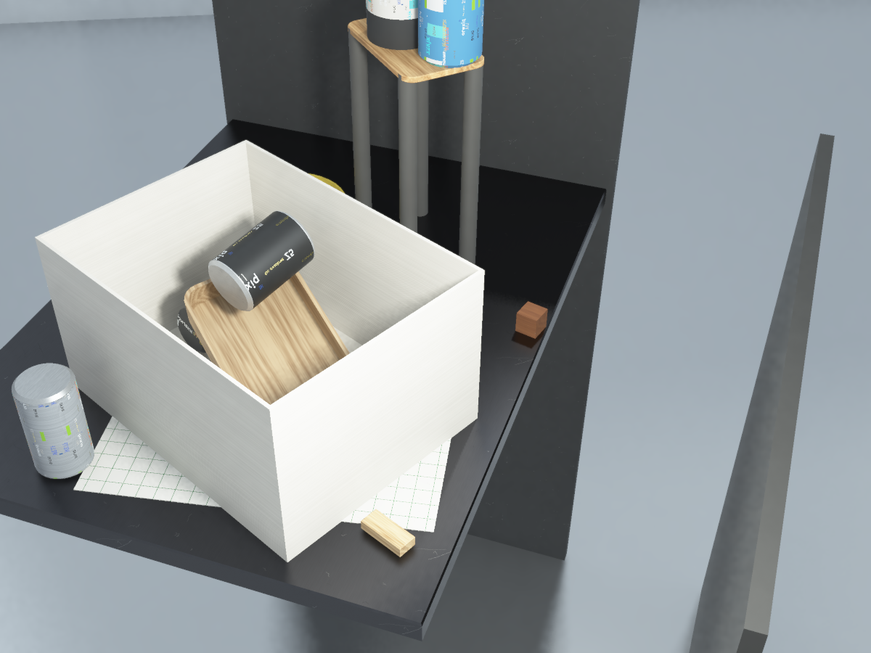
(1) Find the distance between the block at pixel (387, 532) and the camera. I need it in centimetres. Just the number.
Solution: 117
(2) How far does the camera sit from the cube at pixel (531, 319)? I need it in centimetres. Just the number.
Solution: 143
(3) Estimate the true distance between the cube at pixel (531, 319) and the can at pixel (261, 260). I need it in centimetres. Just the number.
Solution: 36
